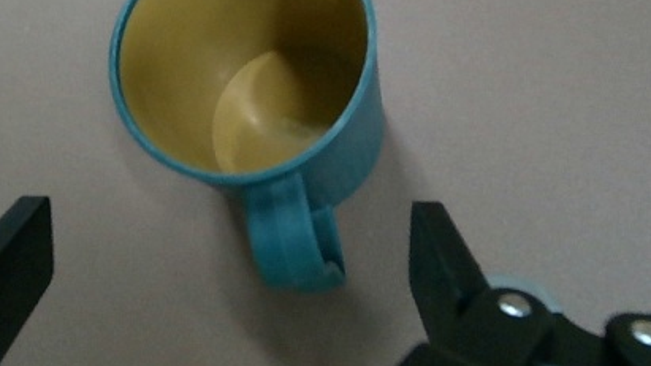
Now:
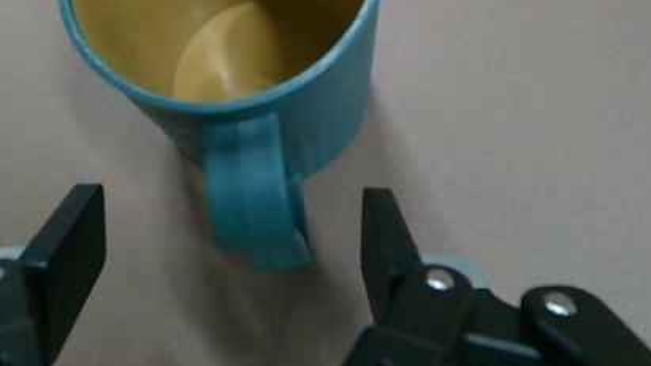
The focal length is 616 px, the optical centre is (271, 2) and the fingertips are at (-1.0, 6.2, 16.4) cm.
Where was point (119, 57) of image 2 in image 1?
[168, 136]
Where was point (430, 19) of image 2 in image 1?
[429, 49]
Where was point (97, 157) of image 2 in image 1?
[154, 204]
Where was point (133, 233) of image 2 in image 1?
[194, 268]
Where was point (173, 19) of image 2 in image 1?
[205, 84]
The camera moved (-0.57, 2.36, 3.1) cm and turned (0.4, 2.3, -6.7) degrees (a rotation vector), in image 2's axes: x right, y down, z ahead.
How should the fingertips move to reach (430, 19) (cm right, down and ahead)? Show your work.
Same point in image 1: (429, 49)
Lens distortion: small
Without the rotation = (429, 49) rotated by (-0.4, -2.3, 6.7) degrees = (396, 69)
Disparity in y = 69 − 19 = 50 px
Pixels from centre = 69 − 2 = 67 px
Depth = (focal length × move down − pixels from centre × move ahead) / disparity = (616 × 2.36 − 67 × 3.1) / 50 = (1453.76 − 207.7) / 50 = 1246.06 / 50 = 24.9 cm
Right of the camera = (x − centre x) × depth / focal length = (430 − 271) × 24.9 / 616 = 6.4 cm
Down from the camera = (y − centre y) × depth / focal length = (19 − 2) × 24.9 / 616 = 0.7 cm
Offset = (right, down, depth) − fingertips = (6.4, 0.7, 24.9) − (-1.0, 6.2, 16.4) = (7.4, -5.5, 8.5) cm
Is that point where the fingertips would close? no
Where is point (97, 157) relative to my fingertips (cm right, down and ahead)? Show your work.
Same point in image 1: (154, 204)
Lens distortion: small
Without the rotation = (154, 204) rotated by (-0.4, -2.3, 6.7) degrees = (105, 194)
Disparity in y = 194 − 157 = 37 px
Pixels from centre = 194 − 2 = 192 px
Depth = (focal length × move down − pixels from centre × move ahead) / disparity = (616 × 2.36 − 192 × 3.1) / 37 = (1453.76 − 595.2) / 37 = 858.56 / 37 = 23.2 cm
Right of the camera = (x − centre x) × depth / focal length = (97 − 271) × 23.2 / 616 = -6.6 cm
Down from the camera = (y − centre y) × depth / focal length = (157 − 2) × 23.2 / 616 = 5.8 cm
Offset = (right, down, depth) − fingertips = (-6.6, 5.8, 23.2) − (-1.0, 6.2, 16.4) = (-5.6, -0.4, 6.8) cm
Is that point where the fingertips would close? no
